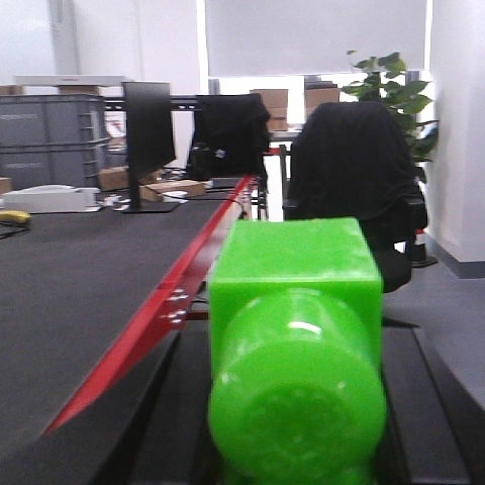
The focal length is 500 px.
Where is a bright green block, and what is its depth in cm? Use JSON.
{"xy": [297, 403], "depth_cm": 7.7}
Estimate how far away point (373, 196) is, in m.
2.30
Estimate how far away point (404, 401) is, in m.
0.09
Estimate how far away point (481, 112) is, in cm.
284.5
